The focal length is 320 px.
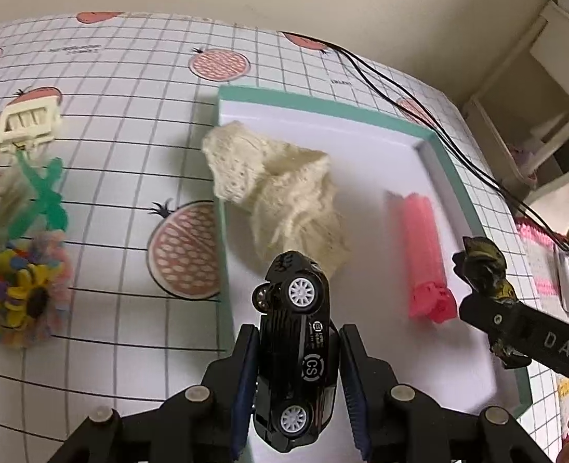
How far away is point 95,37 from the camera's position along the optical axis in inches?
10.78

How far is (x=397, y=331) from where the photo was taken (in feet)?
0.68

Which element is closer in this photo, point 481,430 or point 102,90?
point 481,430

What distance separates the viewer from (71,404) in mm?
123

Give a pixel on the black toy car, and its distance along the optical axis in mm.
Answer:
(295, 358), 100 mm

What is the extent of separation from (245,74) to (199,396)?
309 millimetres

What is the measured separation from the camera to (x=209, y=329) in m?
0.17

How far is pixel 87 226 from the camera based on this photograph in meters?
0.17

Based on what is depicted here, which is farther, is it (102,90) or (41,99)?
(102,90)

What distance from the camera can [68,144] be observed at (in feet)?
0.65

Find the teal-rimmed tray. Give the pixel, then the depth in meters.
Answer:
(374, 242), 0.238 meters

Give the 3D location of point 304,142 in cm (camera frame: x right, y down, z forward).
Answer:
(1.7, -7.7, 26.8)

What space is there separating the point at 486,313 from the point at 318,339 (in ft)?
0.37

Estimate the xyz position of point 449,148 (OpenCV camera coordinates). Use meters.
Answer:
(0.208, -0.109, 0.359)

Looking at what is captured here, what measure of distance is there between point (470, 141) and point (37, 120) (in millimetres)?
515

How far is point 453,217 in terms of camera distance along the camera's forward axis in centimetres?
28.3

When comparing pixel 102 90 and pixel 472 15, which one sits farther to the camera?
pixel 472 15

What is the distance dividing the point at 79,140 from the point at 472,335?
1.162ft

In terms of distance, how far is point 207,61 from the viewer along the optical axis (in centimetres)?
29.7
